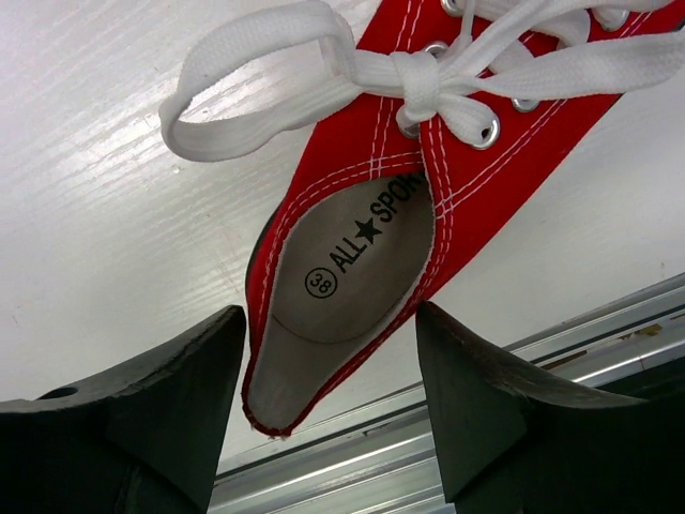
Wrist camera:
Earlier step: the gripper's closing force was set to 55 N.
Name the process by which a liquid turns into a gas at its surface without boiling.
Evaporation

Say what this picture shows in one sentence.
A red canvas shoe with white laces lies on a pale surface, with the dark jaws of a gripper on either side of its heel end.

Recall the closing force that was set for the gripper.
55 N

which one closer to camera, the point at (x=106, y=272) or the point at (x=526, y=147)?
I'd say the point at (x=526, y=147).

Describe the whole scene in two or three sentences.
A red shoe with white stitching and tied white laces rests on a pale, glossy surface. Two dark gripper jaws reach in from the bottom of the view, near the shoe's heel end. A silvery metal rail runs diagonally across the lower right.

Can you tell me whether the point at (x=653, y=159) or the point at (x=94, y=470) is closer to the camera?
The point at (x=94, y=470), I think.

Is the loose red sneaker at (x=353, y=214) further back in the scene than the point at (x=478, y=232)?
Yes

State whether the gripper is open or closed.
The gripper is open, with a clear gap between its jaws.

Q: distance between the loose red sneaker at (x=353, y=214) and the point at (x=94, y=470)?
Looks like 0.12 meters.

